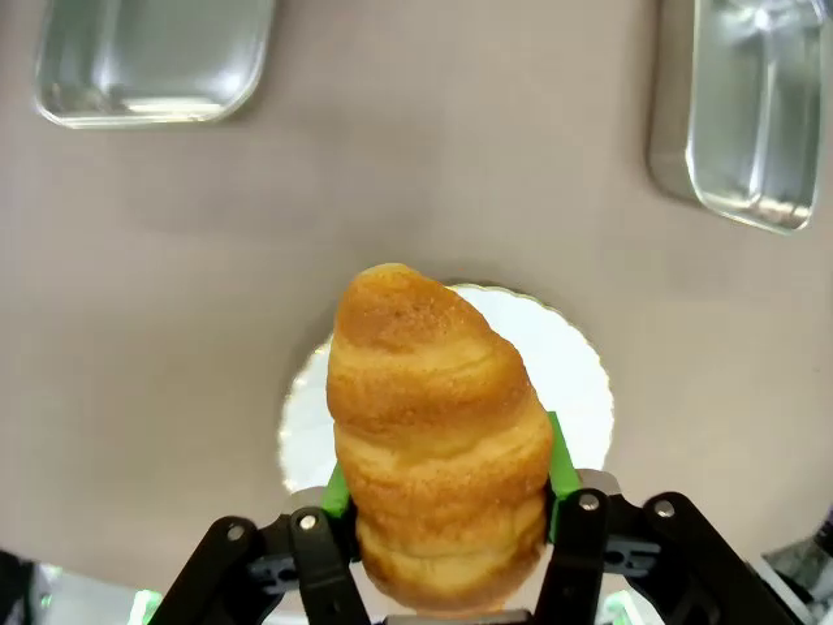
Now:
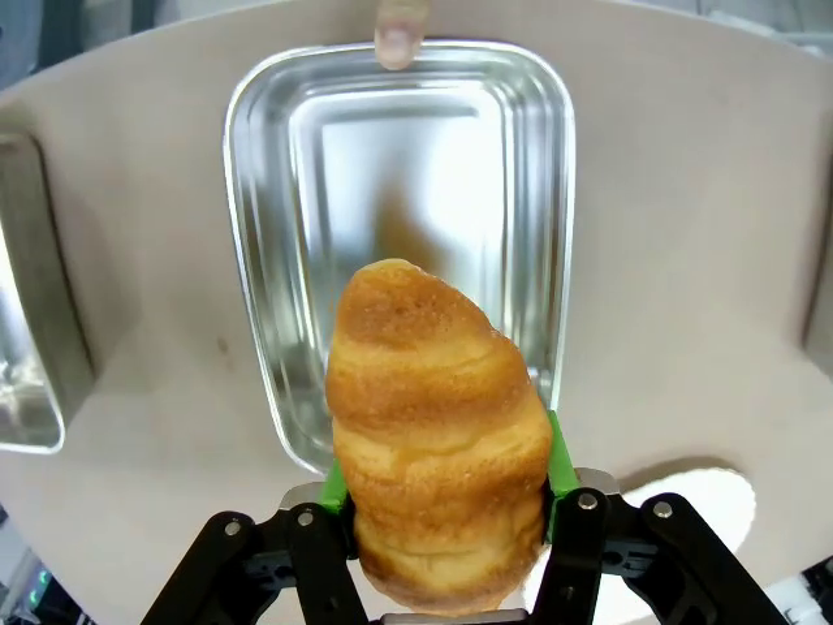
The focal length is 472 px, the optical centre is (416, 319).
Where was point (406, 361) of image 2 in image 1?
moved
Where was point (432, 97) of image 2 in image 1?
out of view
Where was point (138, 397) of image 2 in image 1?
out of view
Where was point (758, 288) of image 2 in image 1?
[568, 74]
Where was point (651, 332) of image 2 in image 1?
[428, 84]
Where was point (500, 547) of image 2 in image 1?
moved
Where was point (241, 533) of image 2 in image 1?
on the gripper
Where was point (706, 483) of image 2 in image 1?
[525, 324]
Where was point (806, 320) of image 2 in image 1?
[648, 140]
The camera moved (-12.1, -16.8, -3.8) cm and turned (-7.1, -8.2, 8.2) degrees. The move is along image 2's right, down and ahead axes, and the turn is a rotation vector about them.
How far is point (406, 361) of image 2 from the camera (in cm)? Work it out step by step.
In image 1: it moved, so can't triangulate
Depth by eye ≈ 10.2 cm
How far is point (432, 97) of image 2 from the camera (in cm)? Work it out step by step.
In image 1: out of view, so can't triangulate
Depth by eye ≈ 19.7 cm
